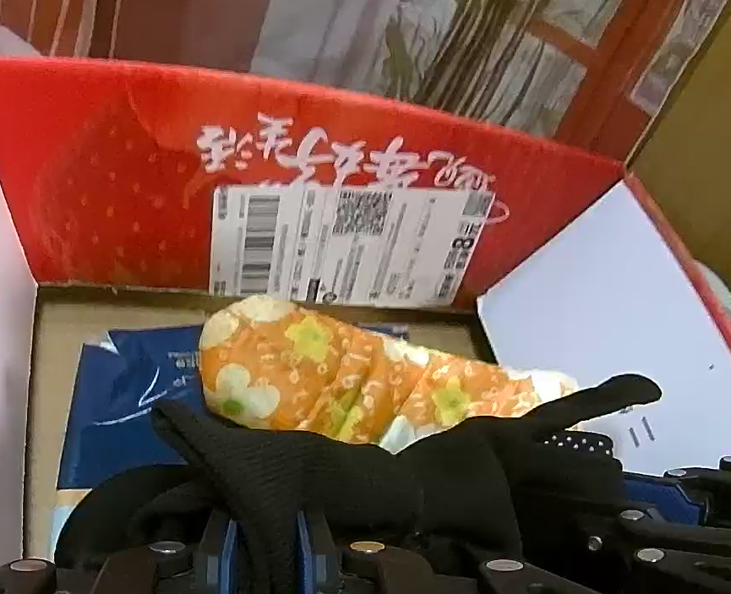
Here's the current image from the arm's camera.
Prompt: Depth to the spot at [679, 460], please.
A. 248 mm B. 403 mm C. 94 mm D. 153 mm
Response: A

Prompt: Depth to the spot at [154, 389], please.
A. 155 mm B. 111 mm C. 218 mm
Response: C

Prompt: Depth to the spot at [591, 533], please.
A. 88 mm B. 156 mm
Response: B

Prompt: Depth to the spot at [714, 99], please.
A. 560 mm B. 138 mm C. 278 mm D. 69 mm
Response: A

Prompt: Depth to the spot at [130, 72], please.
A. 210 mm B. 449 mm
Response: A

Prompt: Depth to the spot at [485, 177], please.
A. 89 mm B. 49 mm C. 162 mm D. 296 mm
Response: D

